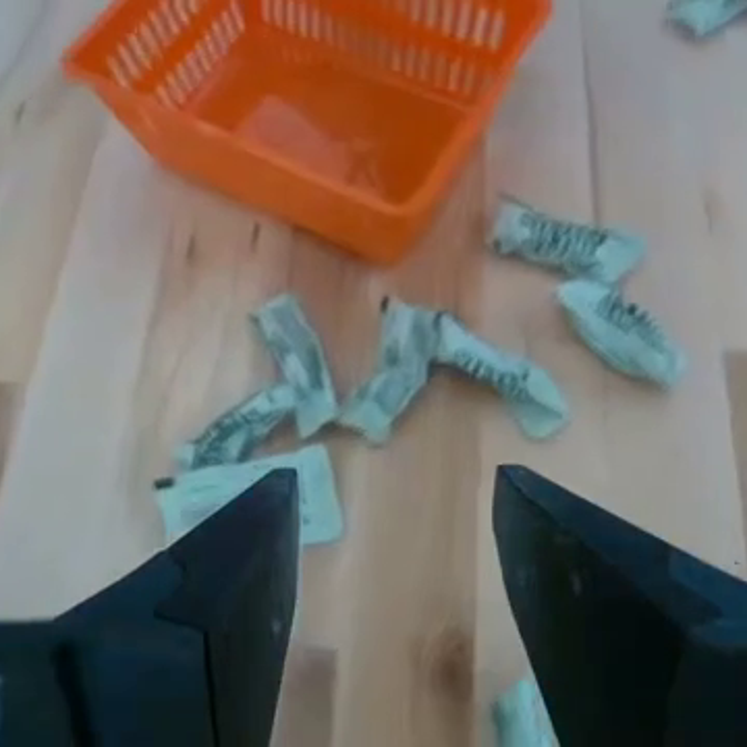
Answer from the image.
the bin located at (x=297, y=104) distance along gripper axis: 23.4 centimetres.
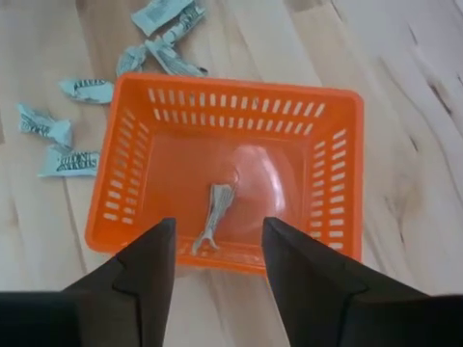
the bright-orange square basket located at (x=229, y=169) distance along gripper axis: 13.2 centimetres.
